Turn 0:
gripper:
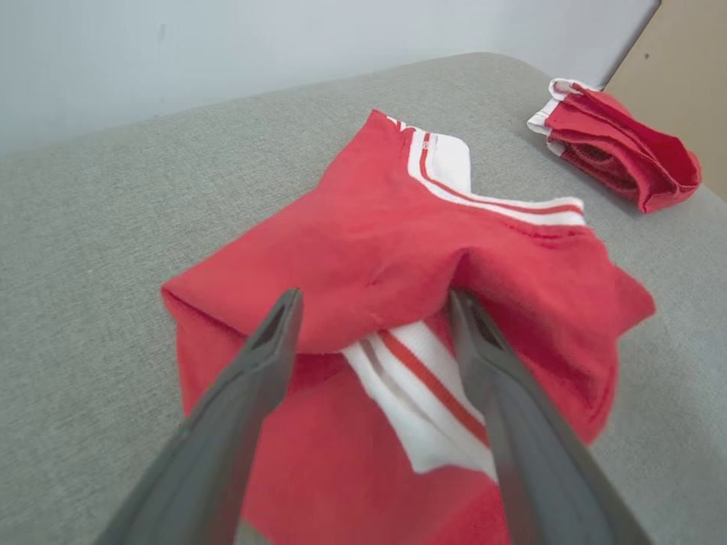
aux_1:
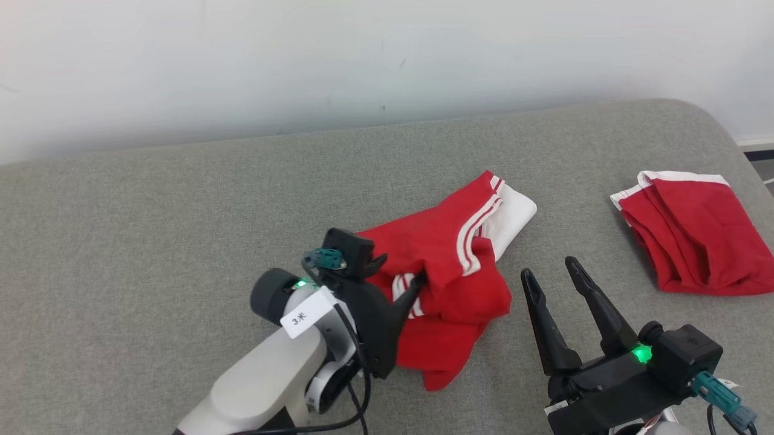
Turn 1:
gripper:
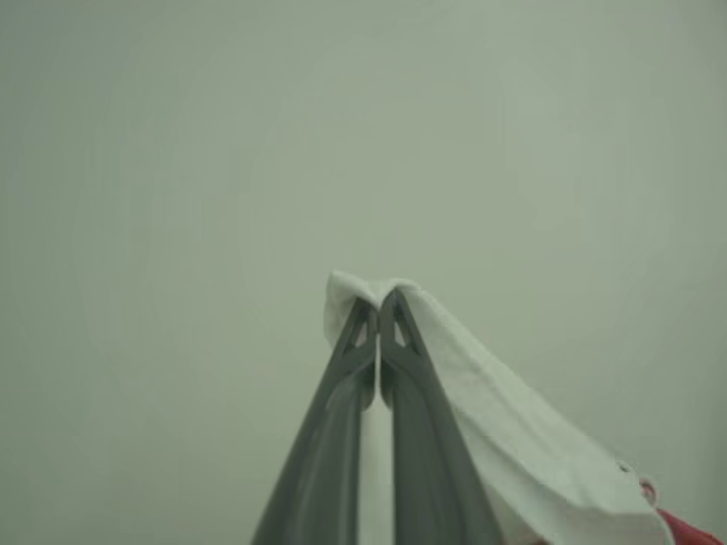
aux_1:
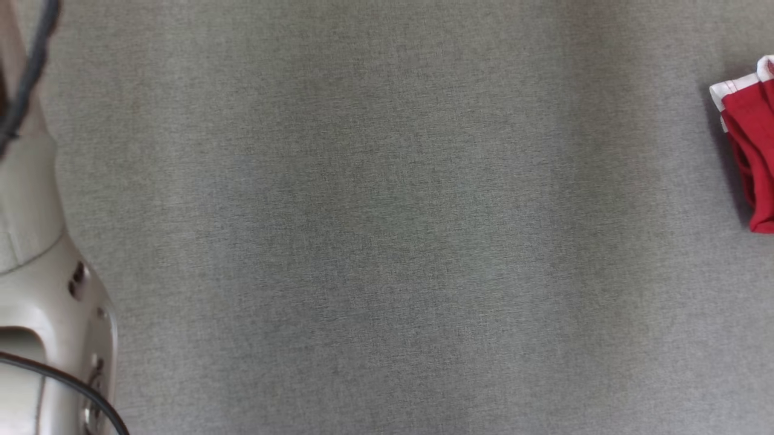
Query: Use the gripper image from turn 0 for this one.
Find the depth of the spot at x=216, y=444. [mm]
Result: ~62 mm
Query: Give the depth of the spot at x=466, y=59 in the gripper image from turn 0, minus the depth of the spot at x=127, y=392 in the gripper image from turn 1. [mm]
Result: 220 mm
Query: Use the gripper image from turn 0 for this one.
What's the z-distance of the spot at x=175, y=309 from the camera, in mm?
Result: ~172 mm
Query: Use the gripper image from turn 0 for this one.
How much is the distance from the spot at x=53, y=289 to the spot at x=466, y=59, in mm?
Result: ~483 mm
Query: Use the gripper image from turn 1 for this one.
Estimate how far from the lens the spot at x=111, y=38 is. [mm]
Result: ~323 mm
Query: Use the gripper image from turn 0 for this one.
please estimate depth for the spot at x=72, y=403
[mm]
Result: ~145 mm
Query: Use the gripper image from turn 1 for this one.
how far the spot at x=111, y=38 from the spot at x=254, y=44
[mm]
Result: ~127 mm
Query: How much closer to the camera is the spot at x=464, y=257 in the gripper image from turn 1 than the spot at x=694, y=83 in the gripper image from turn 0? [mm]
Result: 438 mm
